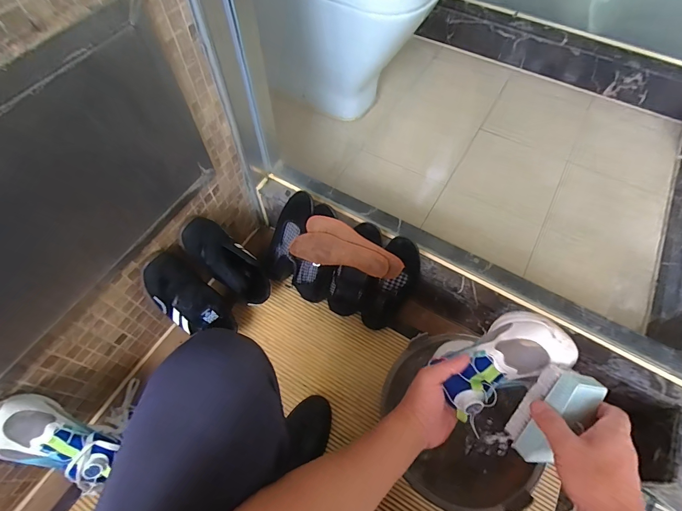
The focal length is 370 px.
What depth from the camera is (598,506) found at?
1.062 feet

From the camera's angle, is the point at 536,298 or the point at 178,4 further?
the point at 536,298

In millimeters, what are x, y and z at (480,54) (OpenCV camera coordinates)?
(574, -825, 1507)

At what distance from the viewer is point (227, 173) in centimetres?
84.6

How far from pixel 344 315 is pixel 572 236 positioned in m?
0.701

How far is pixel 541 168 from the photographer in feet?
3.891

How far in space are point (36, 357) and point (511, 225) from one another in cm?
113.8

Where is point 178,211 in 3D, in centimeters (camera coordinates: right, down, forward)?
(-33.5, -9.1, 75.7)

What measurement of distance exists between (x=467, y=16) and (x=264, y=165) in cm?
112.8

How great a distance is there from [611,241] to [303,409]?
0.956 meters

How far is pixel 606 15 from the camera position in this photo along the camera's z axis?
126.8 cm

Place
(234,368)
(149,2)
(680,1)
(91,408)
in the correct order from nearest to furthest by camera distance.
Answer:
(234,368) < (149,2) < (91,408) < (680,1)

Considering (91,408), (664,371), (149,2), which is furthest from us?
(91,408)

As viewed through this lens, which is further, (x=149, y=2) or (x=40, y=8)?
(x=149, y=2)

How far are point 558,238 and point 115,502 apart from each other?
1.122m

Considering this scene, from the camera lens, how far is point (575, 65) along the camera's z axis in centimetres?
134.8

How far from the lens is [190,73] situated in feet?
2.080

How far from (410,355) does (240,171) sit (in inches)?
22.56

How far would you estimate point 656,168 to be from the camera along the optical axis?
1169 millimetres

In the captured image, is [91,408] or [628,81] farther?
[628,81]

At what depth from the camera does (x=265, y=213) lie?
1017mm

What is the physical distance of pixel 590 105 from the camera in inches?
52.52

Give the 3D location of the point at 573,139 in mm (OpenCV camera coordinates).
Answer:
(790, -394, 1246)
